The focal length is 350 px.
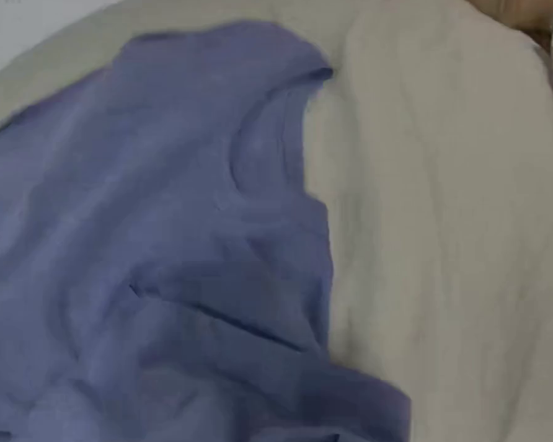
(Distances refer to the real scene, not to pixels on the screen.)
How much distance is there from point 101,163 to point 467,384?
1.036 feet

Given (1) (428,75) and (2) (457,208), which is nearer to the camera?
(2) (457,208)

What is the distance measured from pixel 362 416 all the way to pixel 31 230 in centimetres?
30.4

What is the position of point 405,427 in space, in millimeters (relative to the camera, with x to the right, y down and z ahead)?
(61, 93, 136)

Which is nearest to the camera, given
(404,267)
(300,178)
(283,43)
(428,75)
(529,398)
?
(529,398)

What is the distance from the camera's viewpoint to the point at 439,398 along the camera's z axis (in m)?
0.141

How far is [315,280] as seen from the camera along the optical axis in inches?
7.50

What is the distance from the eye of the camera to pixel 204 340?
18.1 centimetres

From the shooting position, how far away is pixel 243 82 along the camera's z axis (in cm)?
30.3

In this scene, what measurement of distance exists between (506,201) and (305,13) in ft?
1.144

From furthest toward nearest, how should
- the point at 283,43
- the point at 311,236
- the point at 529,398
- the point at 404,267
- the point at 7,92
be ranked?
the point at 7,92
the point at 283,43
the point at 311,236
the point at 404,267
the point at 529,398

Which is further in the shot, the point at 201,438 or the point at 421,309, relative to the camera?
the point at 421,309

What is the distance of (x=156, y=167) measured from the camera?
26.7 cm

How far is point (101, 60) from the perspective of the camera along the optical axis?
48.2 centimetres

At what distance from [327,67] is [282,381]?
273mm

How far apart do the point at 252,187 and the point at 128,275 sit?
0.332 ft

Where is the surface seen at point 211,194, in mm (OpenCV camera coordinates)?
(-45, -19, 241)

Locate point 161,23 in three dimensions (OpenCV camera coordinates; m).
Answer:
(-0.184, -0.335, 0.516)

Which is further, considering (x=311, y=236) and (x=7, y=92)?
(x=7, y=92)

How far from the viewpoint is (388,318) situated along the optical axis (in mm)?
170

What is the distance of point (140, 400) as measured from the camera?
16.8 centimetres

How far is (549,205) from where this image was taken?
0.628ft

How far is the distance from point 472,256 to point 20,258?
1.121ft
